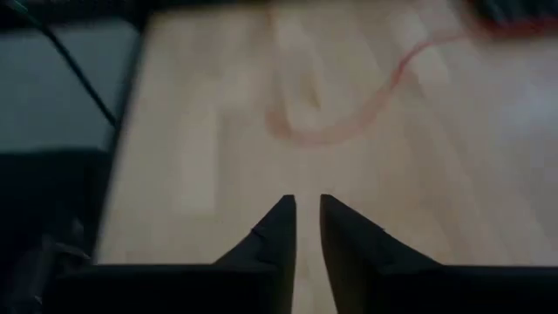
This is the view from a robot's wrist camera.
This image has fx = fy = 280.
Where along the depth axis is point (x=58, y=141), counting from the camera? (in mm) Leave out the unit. 348
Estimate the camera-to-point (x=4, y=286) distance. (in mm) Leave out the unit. 236
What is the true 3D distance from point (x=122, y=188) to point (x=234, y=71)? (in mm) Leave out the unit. 205
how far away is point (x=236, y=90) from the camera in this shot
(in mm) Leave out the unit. 370
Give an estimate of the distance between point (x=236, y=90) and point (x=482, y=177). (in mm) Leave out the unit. 296
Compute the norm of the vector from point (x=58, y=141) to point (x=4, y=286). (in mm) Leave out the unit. 175
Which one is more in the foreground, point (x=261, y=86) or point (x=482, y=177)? point (x=482, y=177)
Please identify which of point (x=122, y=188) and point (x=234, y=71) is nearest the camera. point (x=122, y=188)
